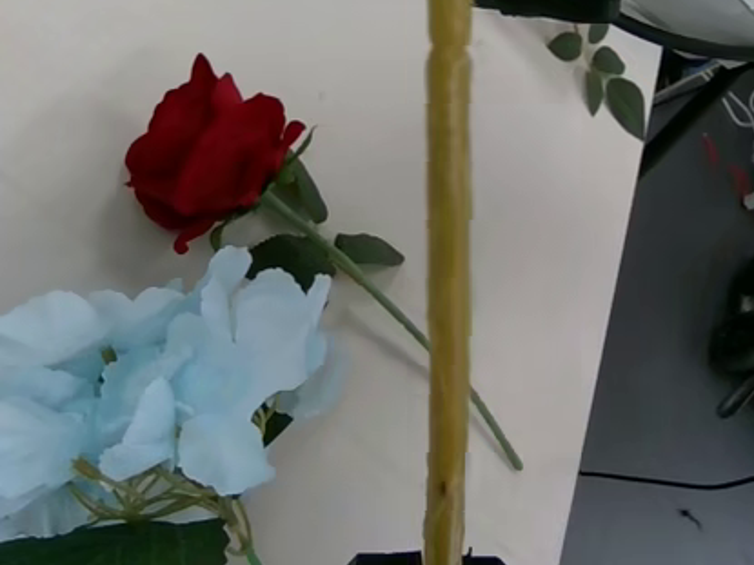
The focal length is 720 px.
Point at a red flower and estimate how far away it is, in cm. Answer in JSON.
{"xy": [204, 153], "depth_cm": 31.6}
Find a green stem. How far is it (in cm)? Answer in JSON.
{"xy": [271, 197], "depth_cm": 37.6}
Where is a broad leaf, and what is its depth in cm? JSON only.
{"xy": [364, 249], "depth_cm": 43.2}
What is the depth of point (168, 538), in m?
0.227
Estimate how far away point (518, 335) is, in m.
0.509
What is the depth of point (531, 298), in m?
0.533
